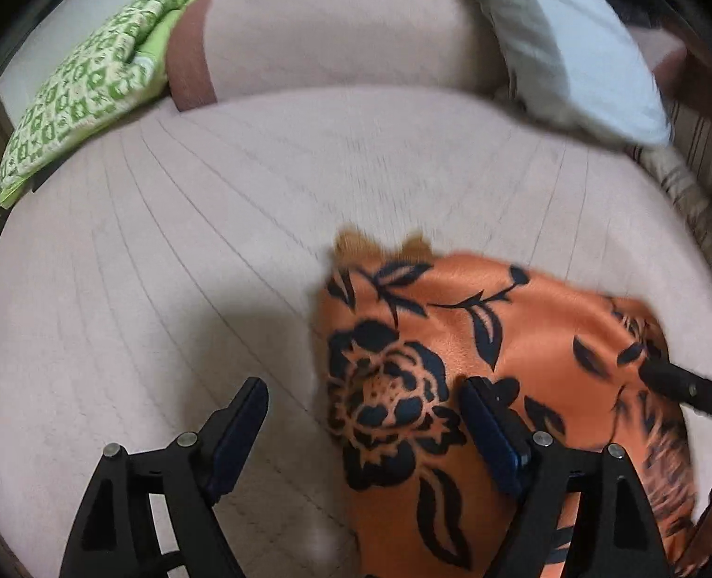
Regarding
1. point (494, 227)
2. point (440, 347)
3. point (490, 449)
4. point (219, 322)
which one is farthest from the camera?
point (494, 227)

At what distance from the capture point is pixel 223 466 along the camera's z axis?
65mm

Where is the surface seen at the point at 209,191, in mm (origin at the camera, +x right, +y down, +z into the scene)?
(-111, -76, 190)

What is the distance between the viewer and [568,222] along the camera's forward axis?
0.19 metres

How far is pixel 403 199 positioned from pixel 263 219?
98mm

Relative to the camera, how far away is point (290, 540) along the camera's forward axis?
9.1cm

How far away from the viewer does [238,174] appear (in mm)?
204

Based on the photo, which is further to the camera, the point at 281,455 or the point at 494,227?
the point at 494,227

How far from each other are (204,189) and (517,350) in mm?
229

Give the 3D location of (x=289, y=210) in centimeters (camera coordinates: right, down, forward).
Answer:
(-4.4, -5.2, 18.1)

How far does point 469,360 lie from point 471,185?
0.16 m

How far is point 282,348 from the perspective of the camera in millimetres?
137

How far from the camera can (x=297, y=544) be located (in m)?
0.09

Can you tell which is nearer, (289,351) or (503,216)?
(289,351)

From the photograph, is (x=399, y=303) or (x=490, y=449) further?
(x=399, y=303)

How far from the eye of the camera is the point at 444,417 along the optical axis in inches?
3.81

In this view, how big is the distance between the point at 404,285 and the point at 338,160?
15.1 centimetres

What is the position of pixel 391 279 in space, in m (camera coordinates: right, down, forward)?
(0.015, -0.004, 0.122)

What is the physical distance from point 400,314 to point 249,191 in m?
0.15

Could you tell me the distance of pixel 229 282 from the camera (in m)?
0.15

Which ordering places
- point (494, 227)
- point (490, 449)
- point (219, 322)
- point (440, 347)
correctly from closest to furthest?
point (490, 449), point (440, 347), point (219, 322), point (494, 227)

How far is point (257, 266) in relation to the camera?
6.21 inches

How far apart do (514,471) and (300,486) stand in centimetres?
9.1
